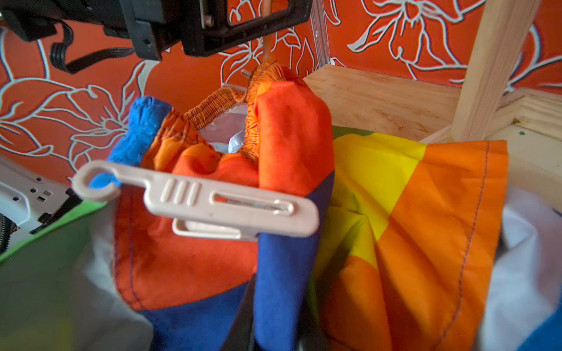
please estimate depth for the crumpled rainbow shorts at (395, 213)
~13.4 cm
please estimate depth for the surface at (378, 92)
~49.2 cm
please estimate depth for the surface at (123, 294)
~10.0 cm
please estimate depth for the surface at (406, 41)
~48.9 cm
